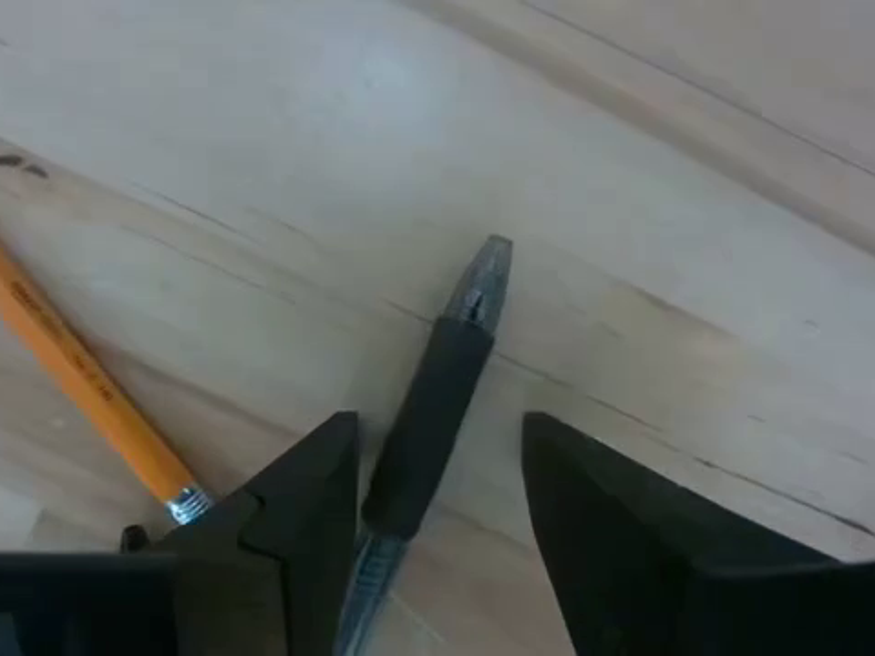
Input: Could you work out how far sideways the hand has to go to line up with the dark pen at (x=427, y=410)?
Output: Left: 0.3 centimeters
